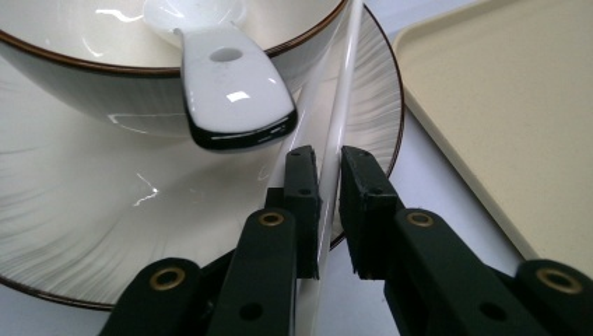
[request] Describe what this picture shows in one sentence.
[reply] Black gripper jaws are around a thin white stick that rests by a brown-rimmed white bowl and dish, with a white spoon in the bowl and a cream tray to the right.
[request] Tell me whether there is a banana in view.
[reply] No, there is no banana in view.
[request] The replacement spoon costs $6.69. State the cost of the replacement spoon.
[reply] The replacement spoon costs $6.69.
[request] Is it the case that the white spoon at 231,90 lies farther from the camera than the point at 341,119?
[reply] no
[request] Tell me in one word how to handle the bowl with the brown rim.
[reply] Gently
